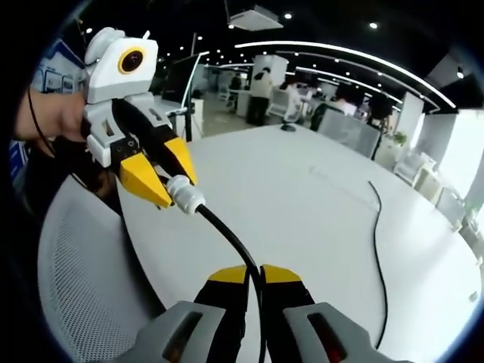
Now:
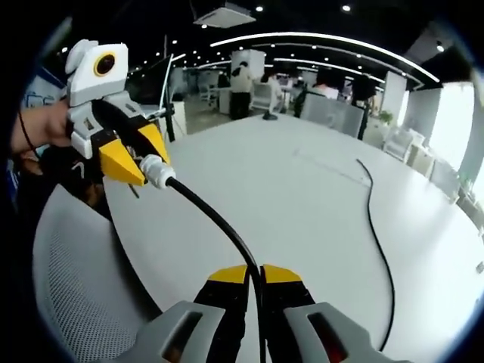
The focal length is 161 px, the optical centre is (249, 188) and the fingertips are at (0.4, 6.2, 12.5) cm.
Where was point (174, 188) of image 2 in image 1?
[201, 213]
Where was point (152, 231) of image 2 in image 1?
[164, 234]
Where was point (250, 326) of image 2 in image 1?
[250, 326]
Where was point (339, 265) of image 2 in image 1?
[341, 284]
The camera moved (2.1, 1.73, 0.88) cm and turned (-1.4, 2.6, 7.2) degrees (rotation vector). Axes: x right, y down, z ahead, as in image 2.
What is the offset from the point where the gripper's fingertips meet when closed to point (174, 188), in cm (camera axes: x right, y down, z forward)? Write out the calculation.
Same point in image 1: (201, 213)
Lens distortion: too large to triangulate
Estimated depth ~ 10.6 cm
Right of the camera ~ -5.3 cm
Down from the camera ~ 0.0 cm
From the fingertips = (right, down, depth) - fingertips = (-5.3, 0.0, 10.6) - (0.4, 6.2, 12.5) = (-5.7, -6.2, -1.9) cm
Between the fingers? no
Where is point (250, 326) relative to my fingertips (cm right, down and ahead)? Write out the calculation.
Same point in image 1: (250, 326)
Lens distortion: too large to triangulate
Estimated depth ~ 15.5 cm
Right of the camera ~ 0.2 cm
Down from the camera ~ 18.3 cm
From the fingertips = (right, down, depth) - fingertips = (0.2, 18.3, 15.5) - (0.4, 6.2, 12.5) = (-0.2, 12.1, 3.0) cm
Between the fingers? no
